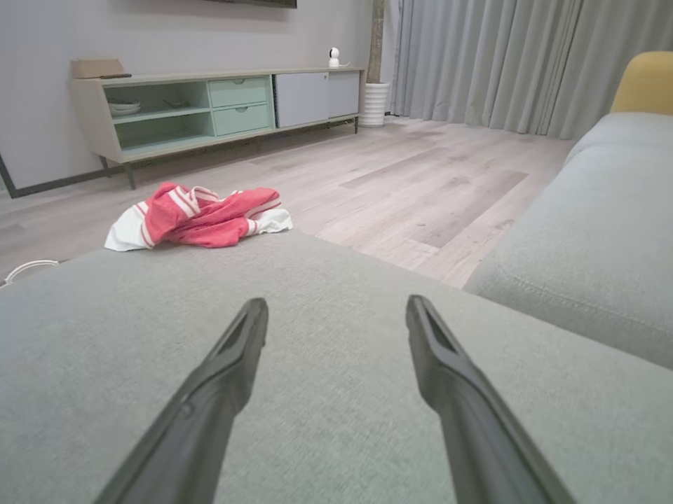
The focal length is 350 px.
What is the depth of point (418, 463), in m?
0.207
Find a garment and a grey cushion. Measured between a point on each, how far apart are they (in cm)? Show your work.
Garment: at (182, 215), depth ≈ 45.0 cm
Grey cushion: at (30, 380), depth ≈ 27.5 cm
Difference in the image plane ≈ 17.5 cm
Depth difference = 45.0 - 27.5 = 17.5 cm
Straight-line distance = √(difference in the image plane² + depth difference²) = √(17.5² + 17.5²) = 24.7 cm
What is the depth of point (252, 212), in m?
0.529
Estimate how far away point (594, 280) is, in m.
0.446
